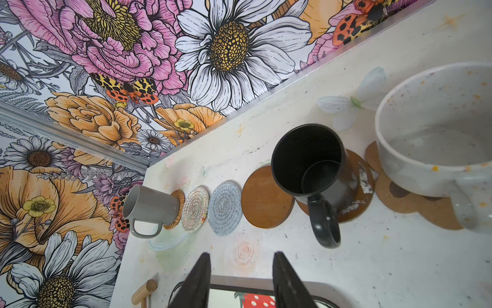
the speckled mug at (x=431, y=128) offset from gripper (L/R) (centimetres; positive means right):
+21.9
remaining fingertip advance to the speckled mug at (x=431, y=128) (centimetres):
12.8
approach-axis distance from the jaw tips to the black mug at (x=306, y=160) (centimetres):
17.1
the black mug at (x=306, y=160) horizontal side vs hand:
right
